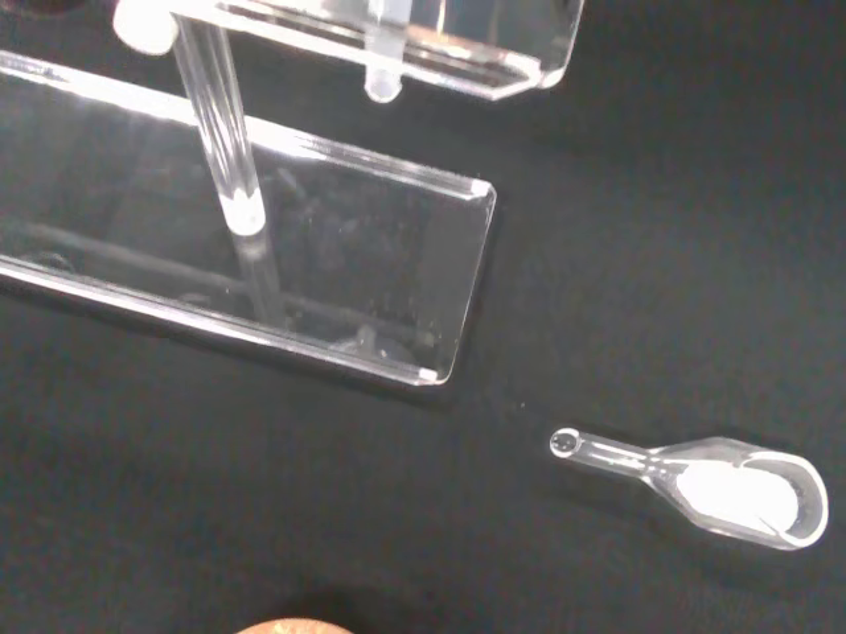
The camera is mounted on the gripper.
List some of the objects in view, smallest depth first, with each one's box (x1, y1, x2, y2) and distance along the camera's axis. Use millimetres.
clear scoop with white powder: [550, 428, 829, 549]; 319 mm
clear acrylic rack: [0, 0, 582, 386]; 343 mm

